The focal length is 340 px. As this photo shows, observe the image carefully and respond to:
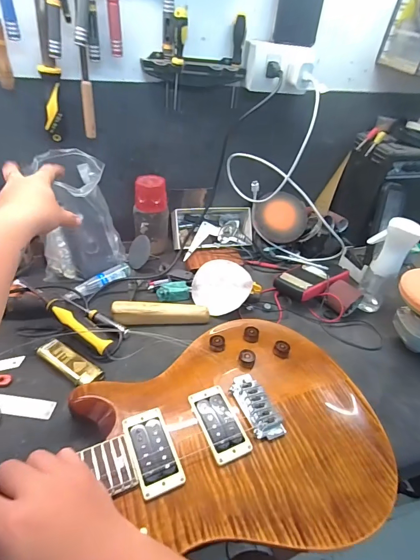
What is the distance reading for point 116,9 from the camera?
0.516m

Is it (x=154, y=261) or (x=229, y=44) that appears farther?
(x=154, y=261)

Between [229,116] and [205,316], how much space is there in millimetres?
418

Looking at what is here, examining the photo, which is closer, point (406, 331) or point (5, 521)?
point (5, 521)

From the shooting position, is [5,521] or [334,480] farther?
[334,480]

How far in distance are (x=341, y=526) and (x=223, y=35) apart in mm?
744

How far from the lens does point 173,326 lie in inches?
23.89

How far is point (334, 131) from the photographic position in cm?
80.9

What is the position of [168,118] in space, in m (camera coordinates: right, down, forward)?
(-0.085, -0.330, 0.692)

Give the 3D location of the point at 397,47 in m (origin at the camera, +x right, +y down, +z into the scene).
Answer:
(0.373, -0.462, 0.675)

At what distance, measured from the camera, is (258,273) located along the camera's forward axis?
2.459 ft

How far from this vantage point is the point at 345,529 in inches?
14.23

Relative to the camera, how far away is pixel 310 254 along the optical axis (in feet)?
2.582

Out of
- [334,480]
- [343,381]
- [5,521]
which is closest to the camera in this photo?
[5,521]

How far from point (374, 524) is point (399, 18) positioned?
846 mm

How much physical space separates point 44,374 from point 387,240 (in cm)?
61.6

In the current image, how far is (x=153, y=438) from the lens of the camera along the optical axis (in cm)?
39.4

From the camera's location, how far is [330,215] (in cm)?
82.1

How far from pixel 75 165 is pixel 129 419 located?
1.539 feet

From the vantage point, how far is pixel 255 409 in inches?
17.14

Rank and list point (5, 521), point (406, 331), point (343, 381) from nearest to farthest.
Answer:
point (5, 521) → point (343, 381) → point (406, 331)

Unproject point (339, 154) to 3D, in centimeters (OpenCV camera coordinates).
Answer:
(31.4, -30.5, 82.5)

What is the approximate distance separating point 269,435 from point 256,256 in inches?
17.56
